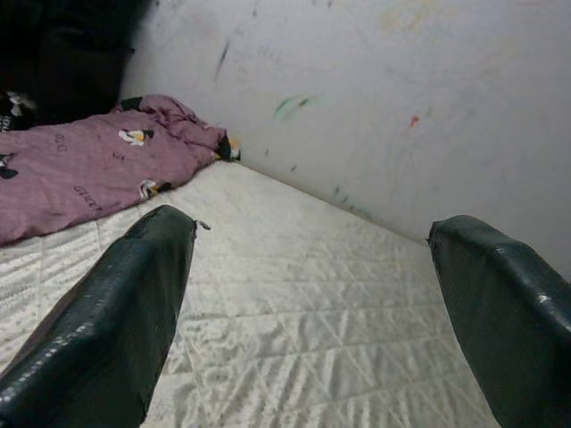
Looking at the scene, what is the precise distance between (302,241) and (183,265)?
2.925 ft

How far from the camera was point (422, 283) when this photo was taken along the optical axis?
3.303ft

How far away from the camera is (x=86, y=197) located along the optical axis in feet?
2.52

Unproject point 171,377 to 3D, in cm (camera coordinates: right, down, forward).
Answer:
(-15.3, 22.2, 48.6)

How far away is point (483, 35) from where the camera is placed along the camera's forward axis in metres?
1.08

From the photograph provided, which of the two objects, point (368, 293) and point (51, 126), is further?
point (51, 126)

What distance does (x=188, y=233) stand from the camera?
0.305ft

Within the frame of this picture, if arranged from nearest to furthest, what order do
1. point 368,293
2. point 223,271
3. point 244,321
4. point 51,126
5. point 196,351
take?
point 196,351 → point 244,321 → point 223,271 → point 368,293 → point 51,126

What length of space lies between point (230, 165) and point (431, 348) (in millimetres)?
857

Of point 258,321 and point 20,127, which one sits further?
point 20,127

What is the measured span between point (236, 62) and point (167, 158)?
453mm

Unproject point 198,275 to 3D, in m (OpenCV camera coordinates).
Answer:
(-0.168, 0.123, 0.697)

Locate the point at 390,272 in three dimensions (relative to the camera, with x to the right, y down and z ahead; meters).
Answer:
(0.281, 0.169, 0.998)

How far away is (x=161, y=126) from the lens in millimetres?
1240

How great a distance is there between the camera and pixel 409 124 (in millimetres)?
1199

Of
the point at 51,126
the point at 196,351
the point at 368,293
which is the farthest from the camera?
the point at 51,126

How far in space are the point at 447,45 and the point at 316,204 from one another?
2.072ft

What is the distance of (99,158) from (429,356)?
2.942 feet

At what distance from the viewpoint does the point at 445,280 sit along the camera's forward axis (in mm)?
98

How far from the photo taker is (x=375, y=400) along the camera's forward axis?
0.57 meters

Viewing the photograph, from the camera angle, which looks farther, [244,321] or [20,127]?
[20,127]

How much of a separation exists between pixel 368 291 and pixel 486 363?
81.9 centimetres

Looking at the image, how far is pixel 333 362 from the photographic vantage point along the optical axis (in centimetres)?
61.7
